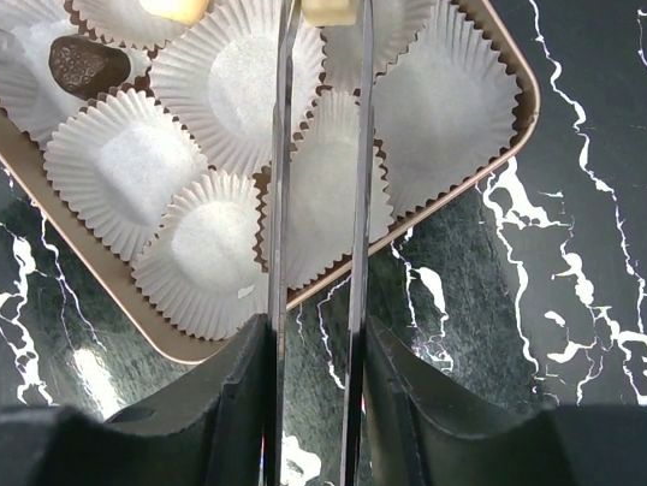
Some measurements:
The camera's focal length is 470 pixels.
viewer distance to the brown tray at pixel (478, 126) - 0.21 meters
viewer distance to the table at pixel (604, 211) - 0.23 meters
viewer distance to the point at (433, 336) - 0.25 meters
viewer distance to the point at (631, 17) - 0.21 meters
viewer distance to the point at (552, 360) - 0.24 meters
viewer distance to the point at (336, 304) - 0.25 meters
